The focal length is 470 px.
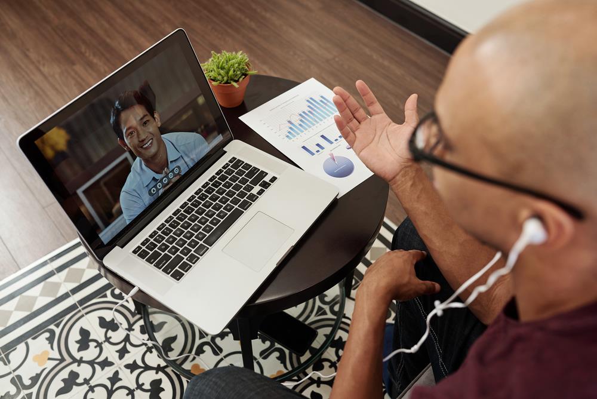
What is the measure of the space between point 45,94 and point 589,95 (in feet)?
8.50

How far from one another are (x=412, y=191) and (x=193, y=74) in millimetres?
592

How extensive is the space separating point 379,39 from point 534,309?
2.48 meters

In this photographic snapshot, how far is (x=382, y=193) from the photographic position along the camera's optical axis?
1.22 meters

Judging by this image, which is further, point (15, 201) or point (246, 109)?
point (15, 201)

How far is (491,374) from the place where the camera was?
0.61 metres

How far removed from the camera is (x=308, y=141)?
1.33 metres

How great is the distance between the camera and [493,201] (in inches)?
23.0

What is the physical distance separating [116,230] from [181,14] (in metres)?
2.28

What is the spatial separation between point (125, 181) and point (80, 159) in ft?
0.37

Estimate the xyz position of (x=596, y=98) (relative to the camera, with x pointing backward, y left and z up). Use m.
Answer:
(-0.49, -0.31, 0.10)

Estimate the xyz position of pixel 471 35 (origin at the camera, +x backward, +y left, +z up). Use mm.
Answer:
(-611, -224, 212)

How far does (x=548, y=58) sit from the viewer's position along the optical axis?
0.50m

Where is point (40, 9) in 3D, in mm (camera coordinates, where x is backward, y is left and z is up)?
(-2963, 1612, 1190)

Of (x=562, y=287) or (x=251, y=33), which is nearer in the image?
(x=562, y=287)

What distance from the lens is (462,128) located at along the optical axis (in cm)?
58

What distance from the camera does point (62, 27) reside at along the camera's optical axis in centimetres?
284

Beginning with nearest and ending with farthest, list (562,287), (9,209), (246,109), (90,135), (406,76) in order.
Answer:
(562,287)
(90,135)
(246,109)
(9,209)
(406,76)

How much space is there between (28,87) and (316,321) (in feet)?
6.54

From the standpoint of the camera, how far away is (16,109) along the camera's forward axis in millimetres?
2379

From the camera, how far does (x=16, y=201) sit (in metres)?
1.99

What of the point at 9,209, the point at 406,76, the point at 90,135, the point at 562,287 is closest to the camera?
the point at 562,287

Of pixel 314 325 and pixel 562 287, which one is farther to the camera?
pixel 314 325
